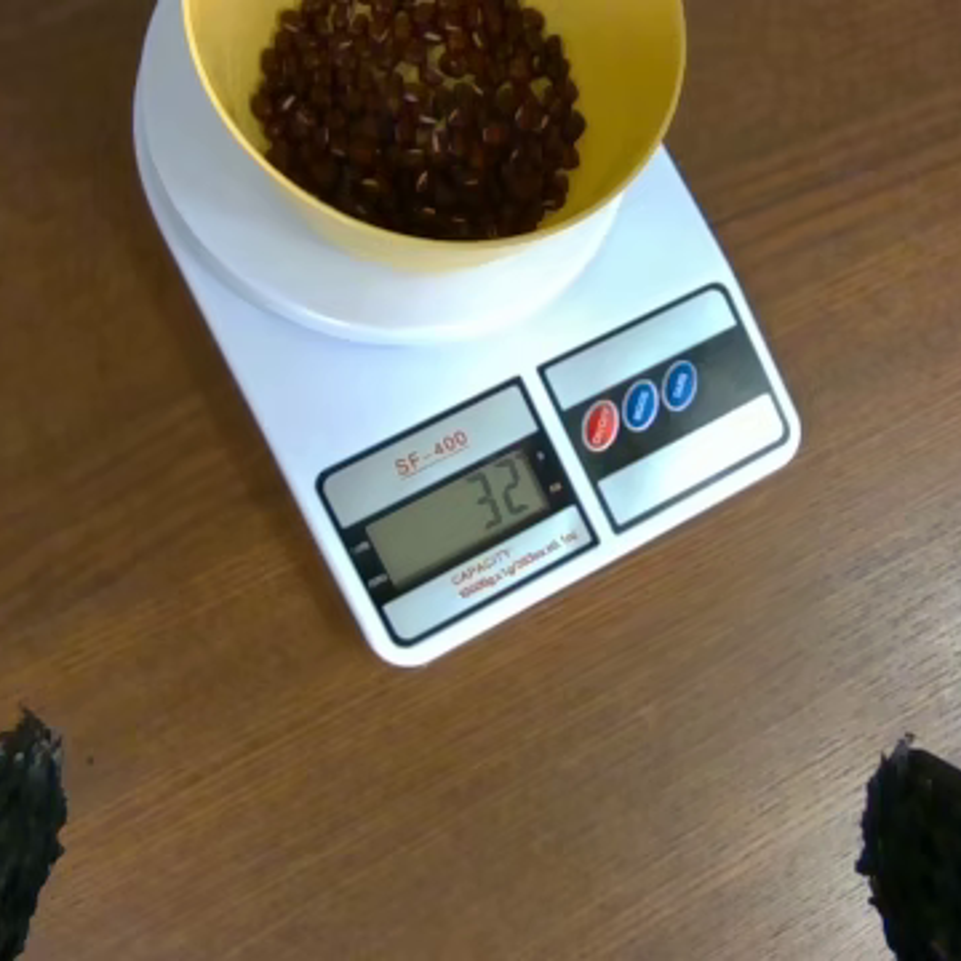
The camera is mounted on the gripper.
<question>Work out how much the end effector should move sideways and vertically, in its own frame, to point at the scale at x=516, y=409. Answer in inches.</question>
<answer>right 0.5 inches, down 0.9 inches</answer>
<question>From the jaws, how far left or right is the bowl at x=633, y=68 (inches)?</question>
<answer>right 1.6 inches</answer>
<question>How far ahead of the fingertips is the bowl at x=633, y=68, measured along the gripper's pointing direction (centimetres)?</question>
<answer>18.2 centimetres</answer>
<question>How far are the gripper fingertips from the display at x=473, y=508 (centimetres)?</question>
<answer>16.2 centimetres</answer>
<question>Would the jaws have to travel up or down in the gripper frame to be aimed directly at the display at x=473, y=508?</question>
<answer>down</answer>
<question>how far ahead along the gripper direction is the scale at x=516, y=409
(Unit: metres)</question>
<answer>0.170 metres</answer>
